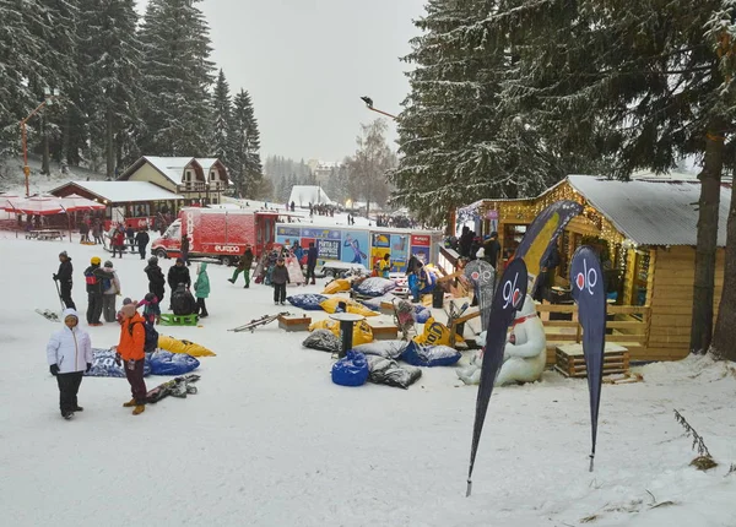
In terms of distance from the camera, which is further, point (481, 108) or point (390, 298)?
point (481, 108)

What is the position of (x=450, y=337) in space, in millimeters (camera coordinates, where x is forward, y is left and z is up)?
(11883, -1775, -1591)

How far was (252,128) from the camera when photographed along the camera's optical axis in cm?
7106

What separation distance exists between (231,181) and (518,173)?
164 ft

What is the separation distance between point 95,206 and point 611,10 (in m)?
34.5

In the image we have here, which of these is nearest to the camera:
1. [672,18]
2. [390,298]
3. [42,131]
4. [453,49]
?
[672,18]

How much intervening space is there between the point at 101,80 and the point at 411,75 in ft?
107

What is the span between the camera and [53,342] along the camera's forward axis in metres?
7.32

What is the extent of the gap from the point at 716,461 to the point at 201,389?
695cm

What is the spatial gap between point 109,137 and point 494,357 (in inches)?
2127

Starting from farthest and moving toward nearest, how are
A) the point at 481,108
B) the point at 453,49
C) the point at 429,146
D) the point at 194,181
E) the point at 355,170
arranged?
the point at 355,170 > the point at 194,181 > the point at 429,146 > the point at 481,108 > the point at 453,49

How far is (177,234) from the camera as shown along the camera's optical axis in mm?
27031

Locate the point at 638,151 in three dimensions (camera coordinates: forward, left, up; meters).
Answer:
(10.77, -5.25, 2.18)

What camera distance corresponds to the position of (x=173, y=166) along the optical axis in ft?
164

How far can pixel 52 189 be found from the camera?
139ft

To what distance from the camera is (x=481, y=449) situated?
6484 mm

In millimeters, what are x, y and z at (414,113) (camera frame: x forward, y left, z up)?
(27391, -2273, 7424)

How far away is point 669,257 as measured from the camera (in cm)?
1088

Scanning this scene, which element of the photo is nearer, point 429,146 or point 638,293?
point 638,293

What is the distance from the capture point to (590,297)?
5.15 meters

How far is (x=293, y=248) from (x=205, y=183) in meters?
34.0

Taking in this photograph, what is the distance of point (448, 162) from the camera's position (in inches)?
880

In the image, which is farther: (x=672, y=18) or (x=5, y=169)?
(x=5, y=169)
